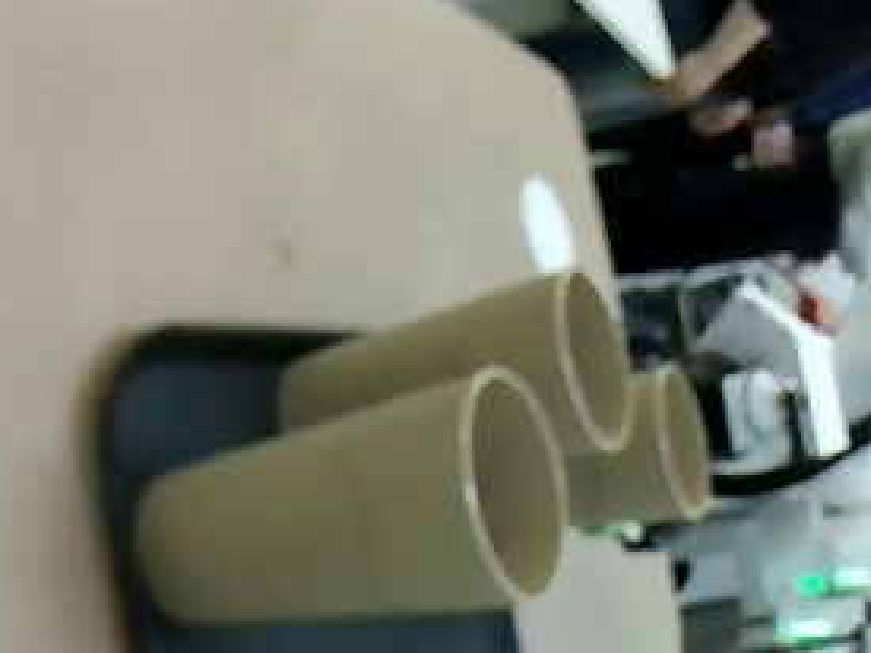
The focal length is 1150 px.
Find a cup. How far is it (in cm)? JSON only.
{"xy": [416, 505], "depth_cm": 38.9}
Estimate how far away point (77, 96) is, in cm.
46.0
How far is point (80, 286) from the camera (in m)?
0.450
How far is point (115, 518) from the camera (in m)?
0.444
